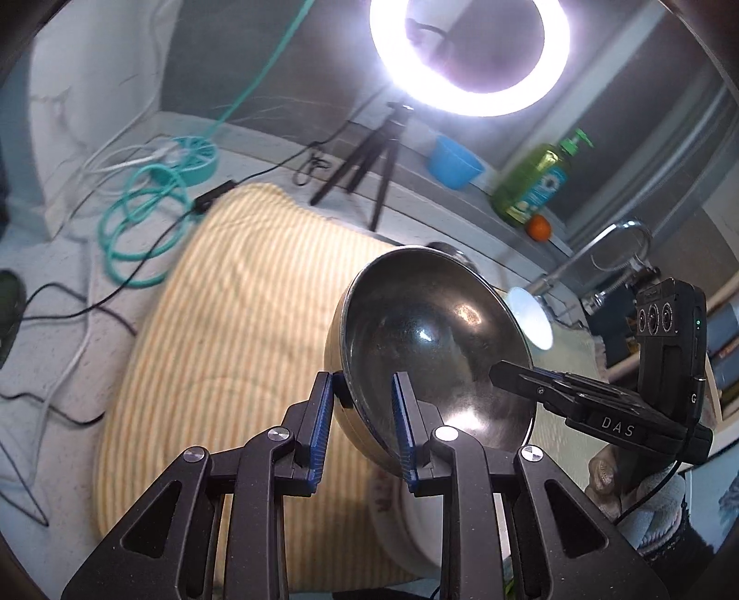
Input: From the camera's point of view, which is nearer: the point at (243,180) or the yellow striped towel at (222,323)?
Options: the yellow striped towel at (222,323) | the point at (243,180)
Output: the yellow striped towel at (222,323)
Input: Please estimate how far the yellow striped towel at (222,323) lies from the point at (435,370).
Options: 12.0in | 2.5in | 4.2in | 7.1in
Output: 7.1in
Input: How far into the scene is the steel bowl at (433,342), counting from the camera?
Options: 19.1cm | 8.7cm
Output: 19.1cm
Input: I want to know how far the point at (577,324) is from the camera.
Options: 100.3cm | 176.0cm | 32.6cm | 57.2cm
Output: 57.2cm
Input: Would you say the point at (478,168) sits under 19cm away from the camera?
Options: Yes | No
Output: No
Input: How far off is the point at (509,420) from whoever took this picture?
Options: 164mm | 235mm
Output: 164mm
